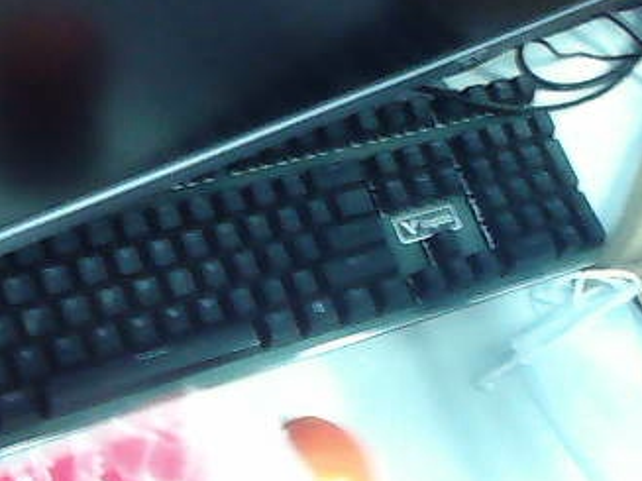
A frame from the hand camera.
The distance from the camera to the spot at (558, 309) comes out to 57.9 cm.
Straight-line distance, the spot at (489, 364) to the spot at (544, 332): 4.5 cm.
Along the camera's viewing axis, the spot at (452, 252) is 53.7 cm out.
